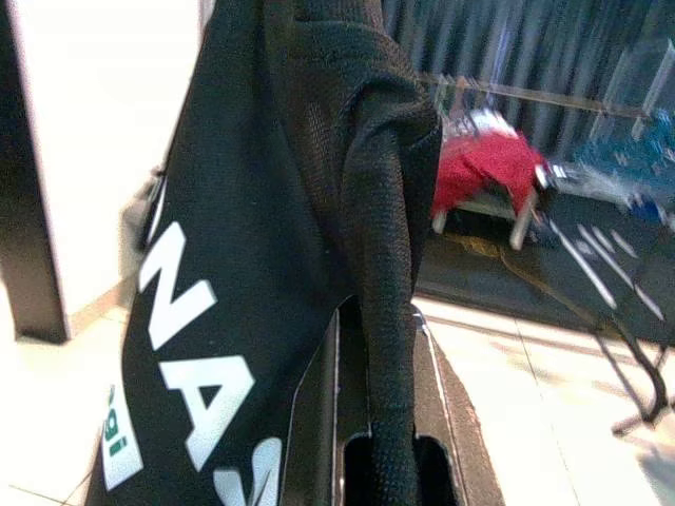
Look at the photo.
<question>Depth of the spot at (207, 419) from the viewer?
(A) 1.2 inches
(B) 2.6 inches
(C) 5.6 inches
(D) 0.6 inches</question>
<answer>(C) 5.6 inches</answer>
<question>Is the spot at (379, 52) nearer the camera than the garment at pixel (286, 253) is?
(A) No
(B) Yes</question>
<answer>(B) Yes</answer>
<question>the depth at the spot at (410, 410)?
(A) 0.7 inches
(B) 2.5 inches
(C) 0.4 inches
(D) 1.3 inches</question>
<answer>(B) 2.5 inches</answer>
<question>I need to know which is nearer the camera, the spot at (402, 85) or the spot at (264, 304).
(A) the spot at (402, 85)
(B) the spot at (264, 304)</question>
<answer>(A) the spot at (402, 85)</answer>
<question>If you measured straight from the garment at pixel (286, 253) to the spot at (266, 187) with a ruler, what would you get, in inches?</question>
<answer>0.8 inches</answer>
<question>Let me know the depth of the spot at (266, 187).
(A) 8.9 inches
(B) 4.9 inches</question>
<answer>(B) 4.9 inches</answer>
